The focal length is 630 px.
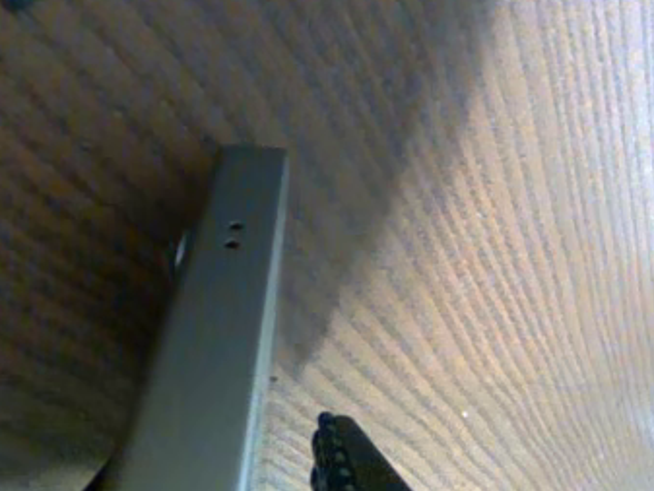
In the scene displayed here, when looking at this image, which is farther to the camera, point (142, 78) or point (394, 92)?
point (394, 92)

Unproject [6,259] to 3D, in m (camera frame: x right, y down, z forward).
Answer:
(-0.035, 0.002, 0.065)

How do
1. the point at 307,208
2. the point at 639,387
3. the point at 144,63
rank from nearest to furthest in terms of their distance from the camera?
the point at 144,63, the point at 307,208, the point at 639,387

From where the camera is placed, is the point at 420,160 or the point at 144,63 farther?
the point at 420,160

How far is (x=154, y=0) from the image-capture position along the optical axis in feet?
0.204

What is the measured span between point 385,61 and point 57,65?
0.046 m

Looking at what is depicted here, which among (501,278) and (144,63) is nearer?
(144,63)

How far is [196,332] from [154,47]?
0.100 ft

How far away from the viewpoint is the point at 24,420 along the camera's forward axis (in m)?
0.077

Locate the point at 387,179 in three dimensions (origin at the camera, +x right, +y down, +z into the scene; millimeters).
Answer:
(9, -10, 101)

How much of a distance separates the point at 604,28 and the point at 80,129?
99mm

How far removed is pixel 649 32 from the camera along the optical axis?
0.131 m

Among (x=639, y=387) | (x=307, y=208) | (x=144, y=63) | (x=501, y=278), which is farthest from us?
(x=639, y=387)

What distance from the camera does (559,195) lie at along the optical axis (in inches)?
5.53

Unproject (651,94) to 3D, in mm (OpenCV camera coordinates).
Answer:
(70, -33, 145)

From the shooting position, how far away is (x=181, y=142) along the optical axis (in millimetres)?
73

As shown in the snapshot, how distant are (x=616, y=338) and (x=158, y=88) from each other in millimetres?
189

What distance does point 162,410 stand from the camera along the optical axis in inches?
2.29

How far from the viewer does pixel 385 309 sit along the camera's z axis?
0.119 meters

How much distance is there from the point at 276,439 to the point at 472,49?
7.5 cm

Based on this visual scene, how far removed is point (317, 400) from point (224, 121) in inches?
2.47

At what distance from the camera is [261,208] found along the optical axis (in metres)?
0.074

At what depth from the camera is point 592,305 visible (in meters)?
0.185
